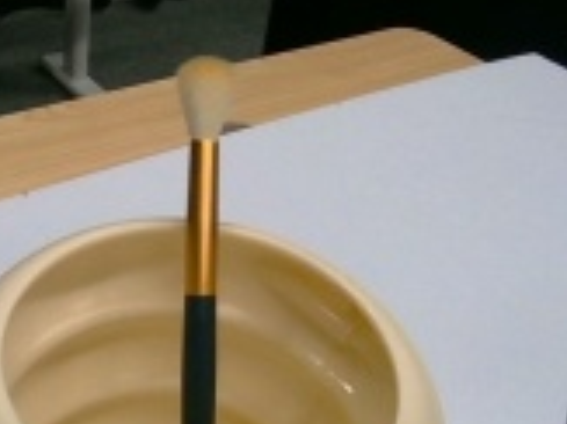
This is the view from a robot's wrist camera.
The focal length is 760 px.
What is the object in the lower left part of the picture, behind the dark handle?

It's a cream-coloured bowl with a glossy inside.

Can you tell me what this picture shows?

A soft-bristled brush with a dark handle and a coppery metal band stands upright in front of a cream bowl, with a white surface and a wooden tabletop behind it.

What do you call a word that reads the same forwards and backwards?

It is called a palindrome.

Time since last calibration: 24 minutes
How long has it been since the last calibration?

It has been 24 minutes since the last calibration.

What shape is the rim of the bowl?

Round

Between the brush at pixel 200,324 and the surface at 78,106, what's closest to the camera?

brush at pixel 200,324

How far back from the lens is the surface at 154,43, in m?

2.175

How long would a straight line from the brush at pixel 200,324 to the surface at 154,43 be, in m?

2.107

